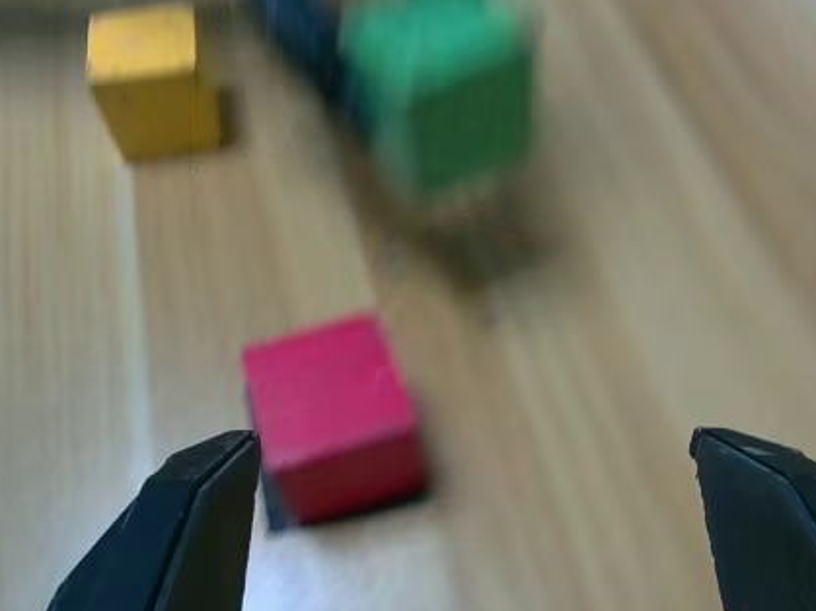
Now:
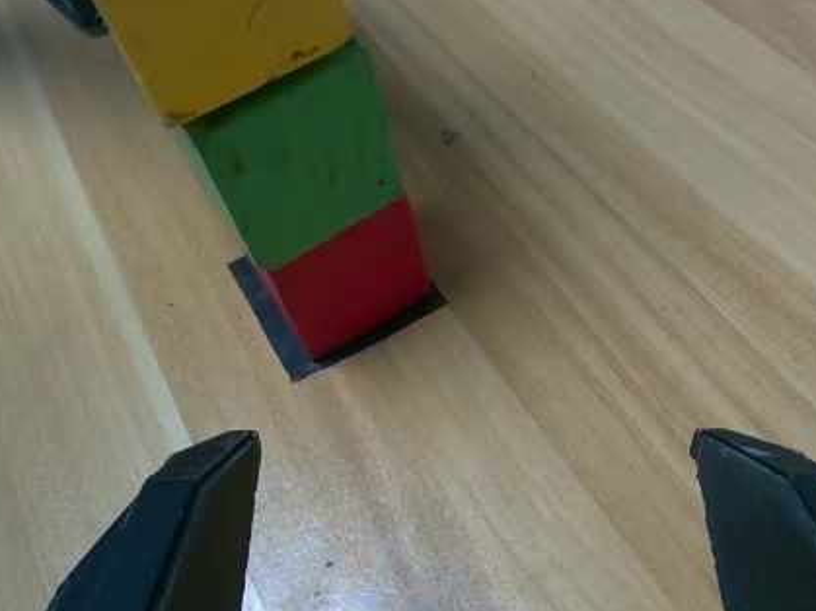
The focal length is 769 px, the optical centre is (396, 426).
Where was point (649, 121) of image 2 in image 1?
[667, 368]
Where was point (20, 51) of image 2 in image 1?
hidden
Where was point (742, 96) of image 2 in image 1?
[760, 371]
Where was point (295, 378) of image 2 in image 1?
[268, 527]
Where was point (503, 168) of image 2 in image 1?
[520, 371]
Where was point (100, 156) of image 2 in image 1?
[160, 223]
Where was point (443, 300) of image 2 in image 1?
[422, 494]
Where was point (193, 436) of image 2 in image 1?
hidden
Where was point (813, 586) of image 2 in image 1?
on the gripper
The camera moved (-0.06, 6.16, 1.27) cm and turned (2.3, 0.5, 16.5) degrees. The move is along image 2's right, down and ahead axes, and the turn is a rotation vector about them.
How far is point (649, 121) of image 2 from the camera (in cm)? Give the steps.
Match in image 1: (667, 368)
Lens distortion: small
Corrected for the turn = (667, 368) rotated by (-2.3, -0.5, -16.5) degrees = (635, 326)
Shift in y = 326 - 121 = 205 px
Pixels from centre = 326 - 426 = -100 px
Depth = (focal length * move down - pixels from centre * move ahead) / shift = (769 * 6.16 - (-100) * 1.27) / 205 = (4737.04 - (-127)) / 205 = 4864.04 / 205 = 23.7 cm
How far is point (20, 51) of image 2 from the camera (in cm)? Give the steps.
Match in image 1: hidden, so can't triangulate
Depth ~ 32.4 cm
